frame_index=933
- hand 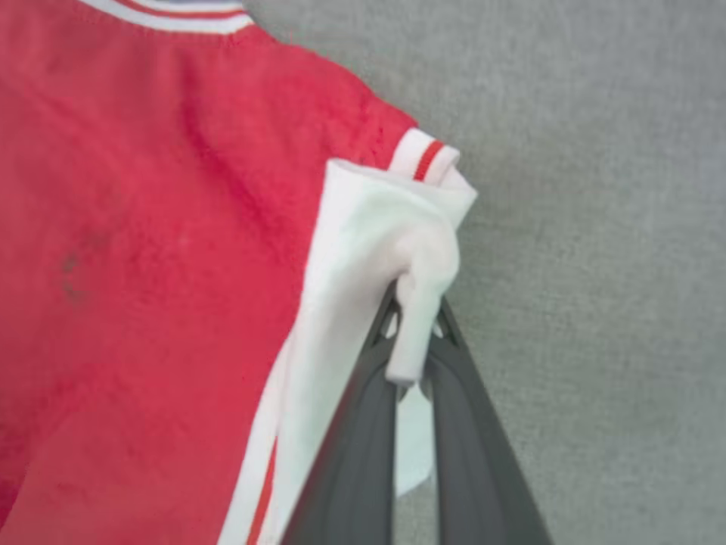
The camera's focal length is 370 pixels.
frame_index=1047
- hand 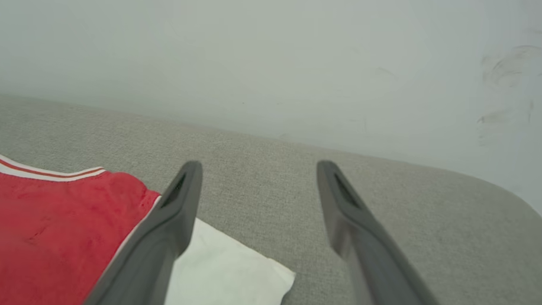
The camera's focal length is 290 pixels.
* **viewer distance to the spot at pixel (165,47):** 51.8 cm
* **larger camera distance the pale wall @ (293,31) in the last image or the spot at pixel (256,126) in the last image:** the spot at pixel (256,126) in the last image
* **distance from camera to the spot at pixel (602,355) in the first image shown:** 13.6 cm
